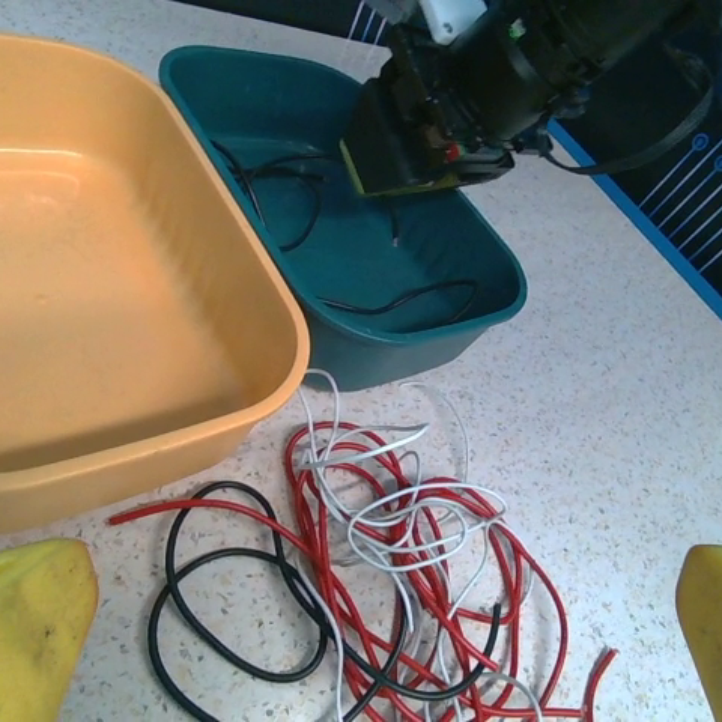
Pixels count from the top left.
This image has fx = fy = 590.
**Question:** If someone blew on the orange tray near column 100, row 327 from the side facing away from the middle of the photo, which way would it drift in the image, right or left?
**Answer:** right

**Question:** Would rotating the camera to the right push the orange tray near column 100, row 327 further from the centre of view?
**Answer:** yes

